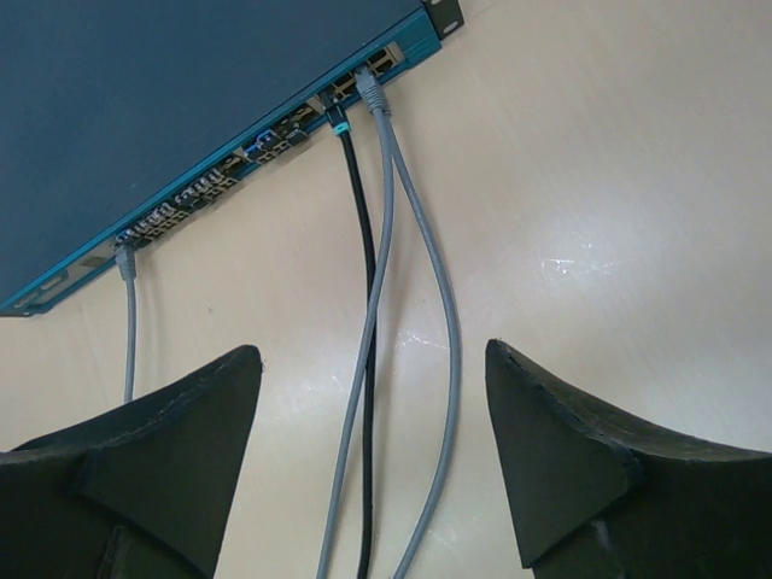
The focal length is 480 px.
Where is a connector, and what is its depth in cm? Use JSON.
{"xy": [368, 87], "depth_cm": 32.0}
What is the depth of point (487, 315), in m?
0.313
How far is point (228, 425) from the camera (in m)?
0.120
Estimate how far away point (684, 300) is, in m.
0.276
